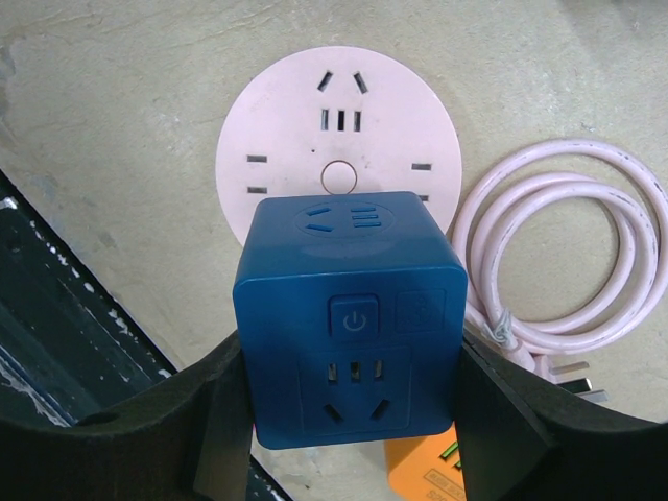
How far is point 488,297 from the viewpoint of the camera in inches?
8.22

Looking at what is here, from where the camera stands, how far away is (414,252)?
0.382 feet

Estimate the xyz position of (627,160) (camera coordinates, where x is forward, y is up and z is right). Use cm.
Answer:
(19.8, 4.1, 13.4)

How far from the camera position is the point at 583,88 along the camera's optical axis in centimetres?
19.6

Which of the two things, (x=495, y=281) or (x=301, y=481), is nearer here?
(x=495, y=281)

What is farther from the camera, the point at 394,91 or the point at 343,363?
the point at 394,91

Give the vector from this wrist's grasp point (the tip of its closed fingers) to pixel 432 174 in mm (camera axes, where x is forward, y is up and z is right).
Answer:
(34, 59, 32)

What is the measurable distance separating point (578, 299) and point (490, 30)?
0.137m

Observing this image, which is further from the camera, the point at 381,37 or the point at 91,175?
the point at 91,175

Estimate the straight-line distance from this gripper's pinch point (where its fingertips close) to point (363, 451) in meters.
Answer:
0.136

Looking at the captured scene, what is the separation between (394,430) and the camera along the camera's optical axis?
0.127 m

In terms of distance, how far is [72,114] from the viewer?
0.692 ft

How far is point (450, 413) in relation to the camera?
4.92 inches

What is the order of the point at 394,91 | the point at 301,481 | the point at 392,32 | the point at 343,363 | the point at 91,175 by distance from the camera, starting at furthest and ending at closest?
the point at 301,481
the point at 91,175
the point at 392,32
the point at 394,91
the point at 343,363

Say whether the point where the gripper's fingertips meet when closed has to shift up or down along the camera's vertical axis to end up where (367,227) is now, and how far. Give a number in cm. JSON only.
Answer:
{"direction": "up", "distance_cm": 3.5}

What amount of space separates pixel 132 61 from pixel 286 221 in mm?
122

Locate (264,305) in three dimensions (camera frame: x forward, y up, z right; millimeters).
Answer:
(111, -13, -17)

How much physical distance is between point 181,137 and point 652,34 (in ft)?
0.704

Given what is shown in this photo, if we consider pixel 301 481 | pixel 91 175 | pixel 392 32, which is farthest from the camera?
pixel 301 481

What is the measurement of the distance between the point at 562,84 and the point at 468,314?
0.113 meters

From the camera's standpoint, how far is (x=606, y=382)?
23.4 cm

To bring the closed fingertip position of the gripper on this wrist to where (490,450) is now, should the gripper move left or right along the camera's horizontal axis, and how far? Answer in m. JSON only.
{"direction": "right", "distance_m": 0.023}

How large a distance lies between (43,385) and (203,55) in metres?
0.187

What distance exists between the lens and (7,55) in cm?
20.6

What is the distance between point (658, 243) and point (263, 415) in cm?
20.8

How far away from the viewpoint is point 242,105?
17.9 centimetres

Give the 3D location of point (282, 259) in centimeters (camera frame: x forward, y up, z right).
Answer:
(11.7, -0.2, -1.3)
